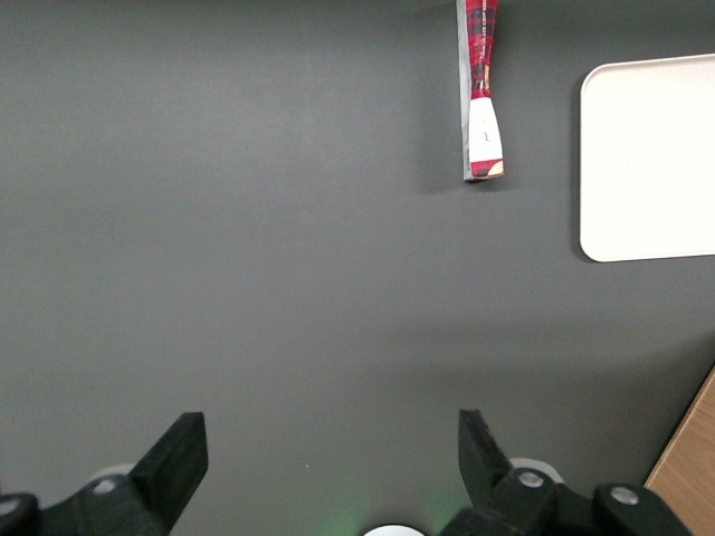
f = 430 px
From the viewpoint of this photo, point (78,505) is 10 centimeters away.
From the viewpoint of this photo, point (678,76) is 58 centimeters away.
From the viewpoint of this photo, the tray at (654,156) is 59 centimeters away.
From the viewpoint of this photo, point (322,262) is 64 centimeters away.
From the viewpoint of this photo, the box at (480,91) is 53 centimeters away.
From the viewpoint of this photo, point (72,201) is 63 centimeters away.
